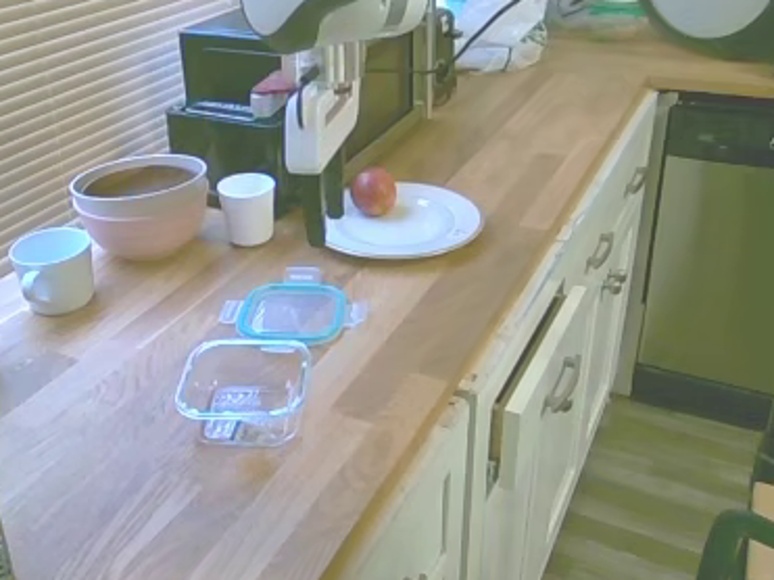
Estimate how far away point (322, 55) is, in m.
0.82
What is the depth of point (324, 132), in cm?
82.9
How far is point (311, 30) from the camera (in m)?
0.69
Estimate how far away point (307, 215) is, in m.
0.89
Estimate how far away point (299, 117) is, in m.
0.79
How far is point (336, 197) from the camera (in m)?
0.97
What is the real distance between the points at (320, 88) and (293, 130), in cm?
6.1
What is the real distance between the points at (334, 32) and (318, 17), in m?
0.05
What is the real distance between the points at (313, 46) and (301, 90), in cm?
7.9
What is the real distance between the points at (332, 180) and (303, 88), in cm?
18.7
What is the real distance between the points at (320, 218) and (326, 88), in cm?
13.8
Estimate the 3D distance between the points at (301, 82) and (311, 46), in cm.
7.3
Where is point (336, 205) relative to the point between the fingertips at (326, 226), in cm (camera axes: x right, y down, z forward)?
1.4, -2.5, 3.0
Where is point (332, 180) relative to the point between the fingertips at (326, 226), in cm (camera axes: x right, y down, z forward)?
0.8, -5.4, 1.9
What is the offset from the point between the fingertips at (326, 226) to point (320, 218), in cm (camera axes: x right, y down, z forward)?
-1.0, -0.8, -6.0
